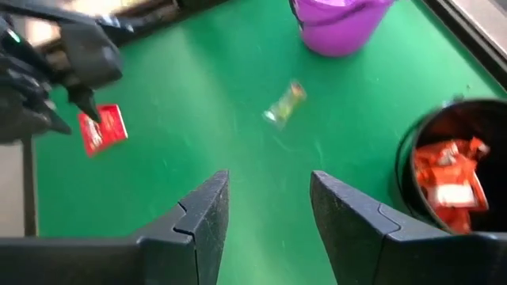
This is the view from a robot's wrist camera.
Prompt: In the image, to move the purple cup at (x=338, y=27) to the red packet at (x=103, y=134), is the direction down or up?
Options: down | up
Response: down

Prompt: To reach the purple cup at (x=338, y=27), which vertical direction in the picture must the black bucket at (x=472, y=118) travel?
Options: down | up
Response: up

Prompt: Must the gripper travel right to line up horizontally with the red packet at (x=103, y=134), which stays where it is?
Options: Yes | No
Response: No

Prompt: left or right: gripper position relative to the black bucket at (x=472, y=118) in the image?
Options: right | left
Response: left

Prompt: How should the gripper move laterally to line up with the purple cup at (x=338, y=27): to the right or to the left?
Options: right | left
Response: right

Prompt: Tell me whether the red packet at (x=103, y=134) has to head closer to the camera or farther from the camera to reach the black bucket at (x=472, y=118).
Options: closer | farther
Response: closer

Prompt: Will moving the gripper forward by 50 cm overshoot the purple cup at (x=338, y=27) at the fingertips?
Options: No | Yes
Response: Yes

